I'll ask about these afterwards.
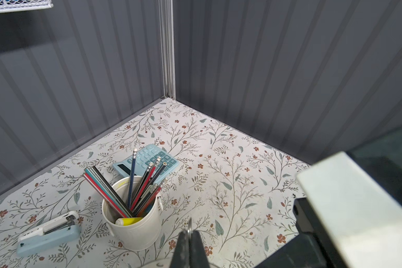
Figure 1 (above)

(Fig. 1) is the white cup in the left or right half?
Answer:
Left
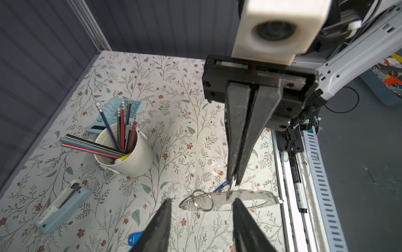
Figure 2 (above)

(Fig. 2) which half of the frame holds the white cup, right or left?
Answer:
Left
